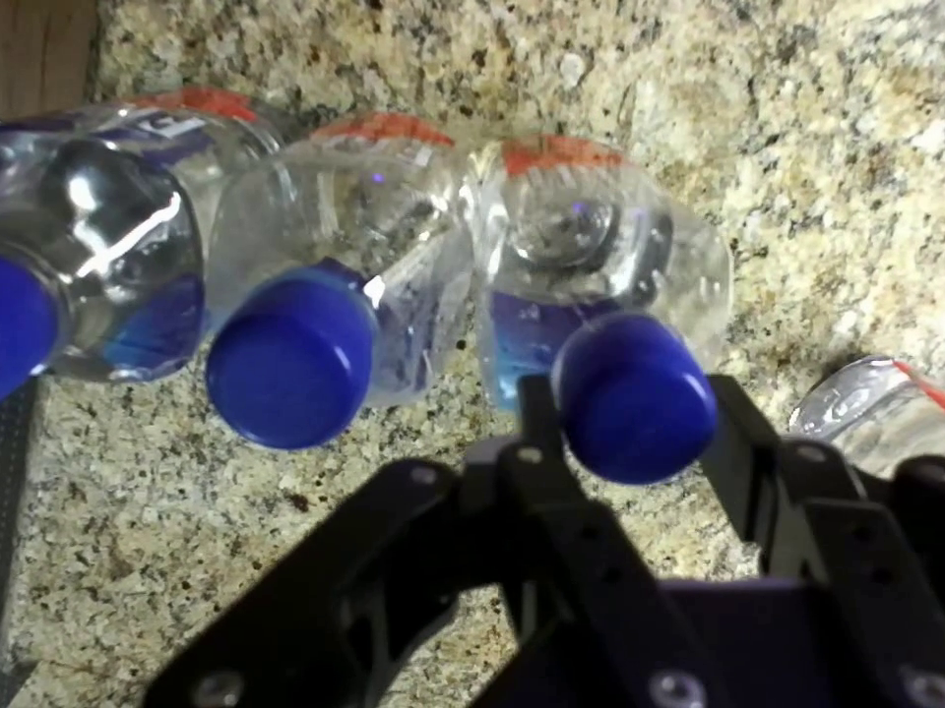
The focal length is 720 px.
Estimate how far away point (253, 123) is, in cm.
24.1
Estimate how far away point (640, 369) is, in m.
0.136
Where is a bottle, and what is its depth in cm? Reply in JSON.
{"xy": [343, 247], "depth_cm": 16.0}
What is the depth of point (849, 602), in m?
0.083
